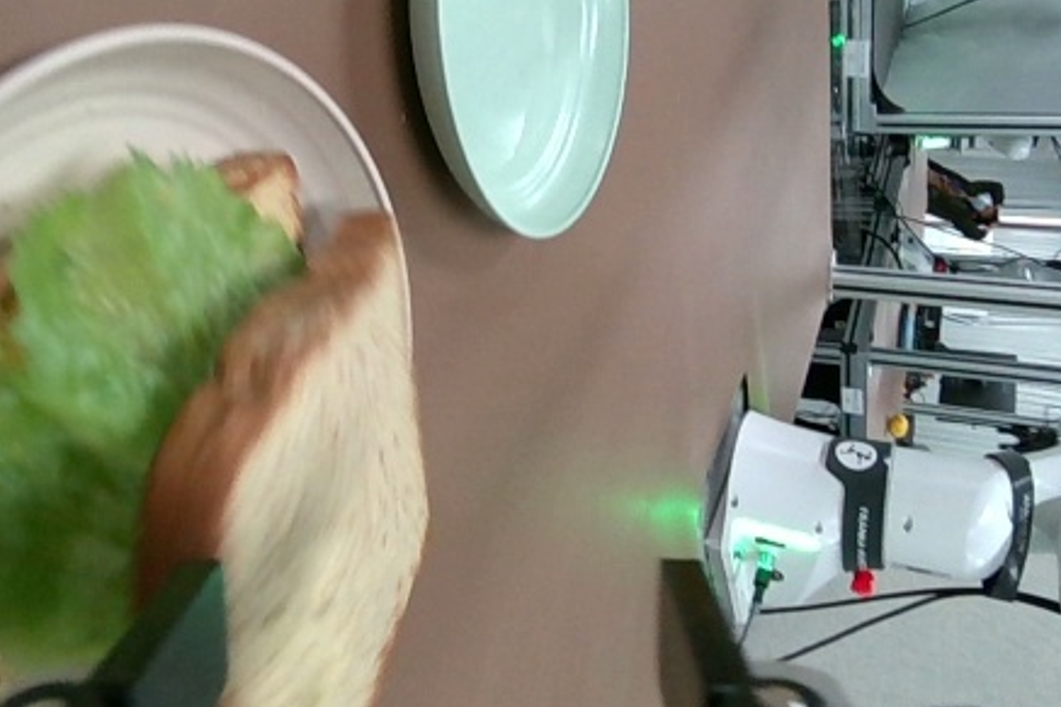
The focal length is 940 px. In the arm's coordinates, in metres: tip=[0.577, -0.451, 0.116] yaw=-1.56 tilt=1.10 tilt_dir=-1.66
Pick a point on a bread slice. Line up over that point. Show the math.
Bread slice: at (287, 472)
Going straight down, the gripper lands at: (264, 545)
Error right in the picture: about 0.009 m
Error up in the picture: about 0.012 m
Picture right, in the arm's axes = (cos(yaw), sin(yaw)) = (cos(-1.56), sin(-1.56)) = (0.011, -1.000)
Picture up, in the arm's axes = (-sin(yaw), cos(yaw)) = (1.000, 0.011)
Move = error right * picture right + error up * picture up = 0.009 * (0.011, -1.000) + 0.012 * (1.000, 0.011) = (0.012, -0.009) m
New position = tip + move = (0.577, -0.451) + (0.012, -0.009) = (0.589, -0.460) m
Distance to move = sqrt(0.012^2 + (-0.009)^2) = 0.015 m
Lined up before the move (within 0.02 m)? 0.015 < 0.02, so yes
